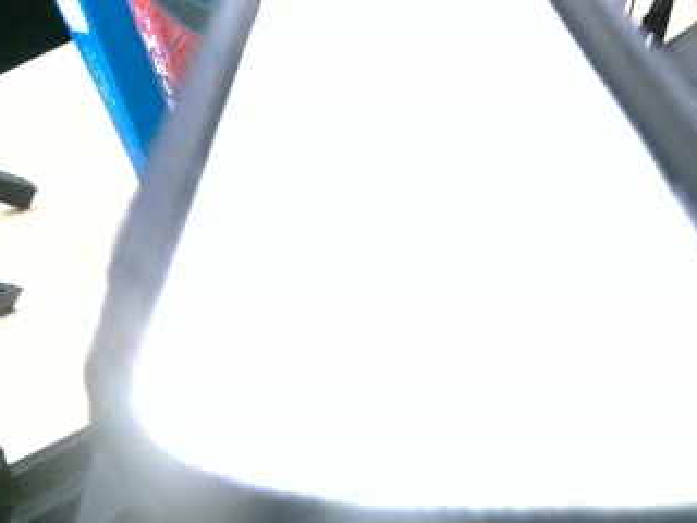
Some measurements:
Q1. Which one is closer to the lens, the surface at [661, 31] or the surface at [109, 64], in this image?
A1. the surface at [109, 64]

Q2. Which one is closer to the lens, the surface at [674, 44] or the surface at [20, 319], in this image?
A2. the surface at [20, 319]

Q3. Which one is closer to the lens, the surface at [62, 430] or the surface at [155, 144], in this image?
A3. the surface at [62, 430]

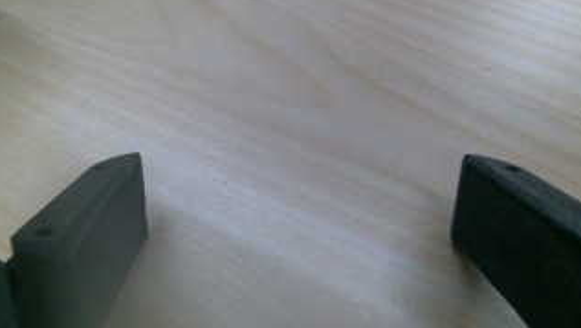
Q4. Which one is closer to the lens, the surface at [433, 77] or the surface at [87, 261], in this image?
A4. the surface at [87, 261]

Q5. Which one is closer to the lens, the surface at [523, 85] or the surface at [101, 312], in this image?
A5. the surface at [101, 312]

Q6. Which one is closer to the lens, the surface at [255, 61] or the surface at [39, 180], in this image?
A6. the surface at [39, 180]

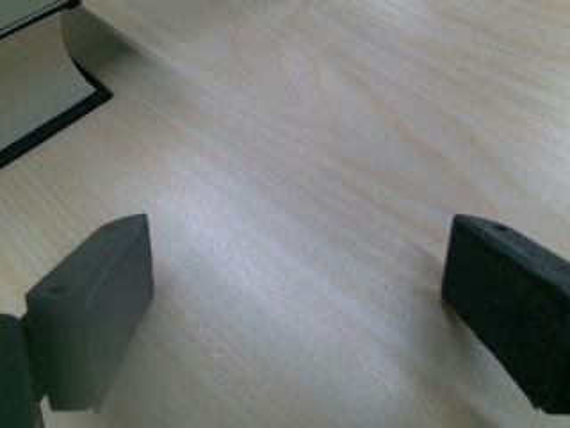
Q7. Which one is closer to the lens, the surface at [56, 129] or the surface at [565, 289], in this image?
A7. the surface at [565, 289]

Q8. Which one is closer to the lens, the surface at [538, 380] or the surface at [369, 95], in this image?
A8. the surface at [538, 380]

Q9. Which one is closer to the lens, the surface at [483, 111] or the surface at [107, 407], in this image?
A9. the surface at [107, 407]

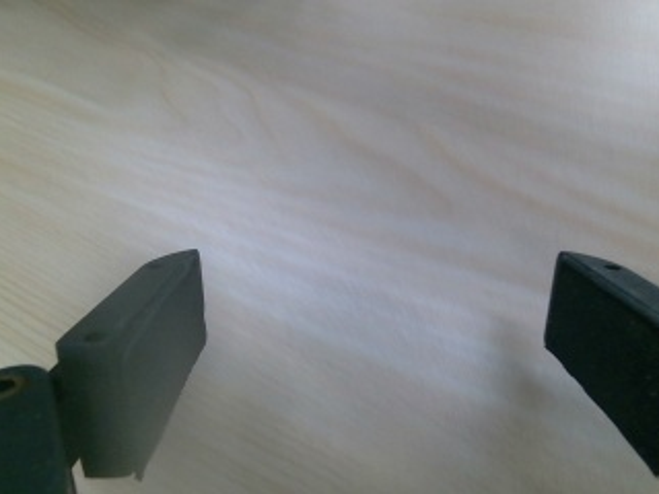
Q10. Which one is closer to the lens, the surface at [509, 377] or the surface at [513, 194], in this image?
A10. the surface at [509, 377]

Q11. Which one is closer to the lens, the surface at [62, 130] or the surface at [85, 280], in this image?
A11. the surface at [85, 280]

